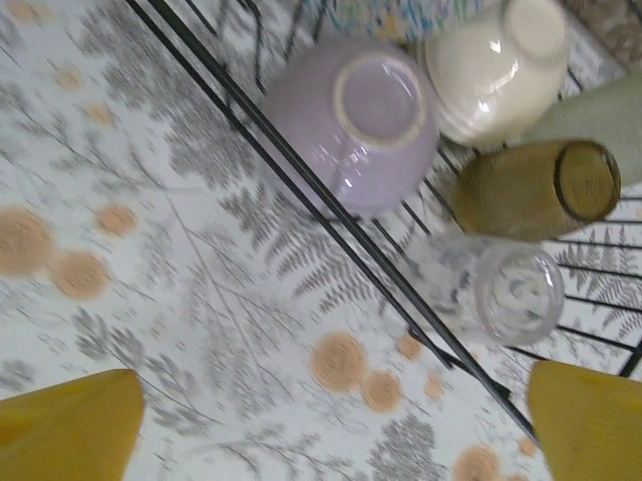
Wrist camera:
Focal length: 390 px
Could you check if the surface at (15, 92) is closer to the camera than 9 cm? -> no
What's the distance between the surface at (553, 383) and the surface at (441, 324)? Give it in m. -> 0.099 m
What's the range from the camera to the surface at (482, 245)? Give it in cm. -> 22.0 cm
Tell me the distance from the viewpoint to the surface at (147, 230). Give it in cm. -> 24.8 cm
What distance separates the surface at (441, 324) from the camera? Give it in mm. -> 179 mm
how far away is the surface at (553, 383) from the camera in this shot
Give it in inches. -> 3.2 in
